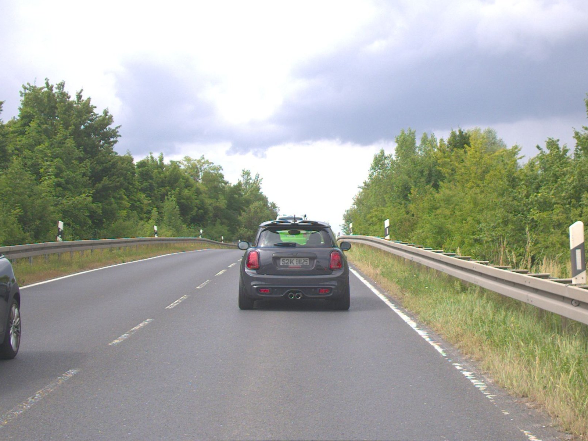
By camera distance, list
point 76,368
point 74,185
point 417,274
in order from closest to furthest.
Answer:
point 76,368, point 417,274, point 74,185

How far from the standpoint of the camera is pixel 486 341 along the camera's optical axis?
13.6 metres

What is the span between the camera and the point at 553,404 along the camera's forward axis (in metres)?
9.39

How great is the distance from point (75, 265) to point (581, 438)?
2695 cm

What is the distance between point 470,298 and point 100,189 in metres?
40.3

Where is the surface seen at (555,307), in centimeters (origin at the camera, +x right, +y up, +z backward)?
(252, -83, -1213)

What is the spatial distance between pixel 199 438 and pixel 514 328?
639 centimetres

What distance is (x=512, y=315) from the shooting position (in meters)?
15.1

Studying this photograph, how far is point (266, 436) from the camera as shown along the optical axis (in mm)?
8398

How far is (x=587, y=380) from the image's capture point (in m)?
9.69

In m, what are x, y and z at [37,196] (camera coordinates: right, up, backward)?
(-8.98, 0.85, -44.16)

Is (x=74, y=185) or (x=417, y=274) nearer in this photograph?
(x=417, y=274)

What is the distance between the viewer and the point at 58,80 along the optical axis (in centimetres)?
6169

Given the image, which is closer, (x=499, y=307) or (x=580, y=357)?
(x=580, y=357)

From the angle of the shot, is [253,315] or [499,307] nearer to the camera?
[499,307]

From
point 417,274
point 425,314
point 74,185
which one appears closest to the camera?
point 425,314

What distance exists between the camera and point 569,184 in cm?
2849

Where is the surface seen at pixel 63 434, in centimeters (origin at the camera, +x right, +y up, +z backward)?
(-153, -141, -838)

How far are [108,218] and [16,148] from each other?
15.0 metres

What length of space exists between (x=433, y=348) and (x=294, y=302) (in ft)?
17.1

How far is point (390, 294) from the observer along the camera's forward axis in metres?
23.5

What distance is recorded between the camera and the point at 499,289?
15961mm

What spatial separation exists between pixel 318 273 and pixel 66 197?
1518 inches
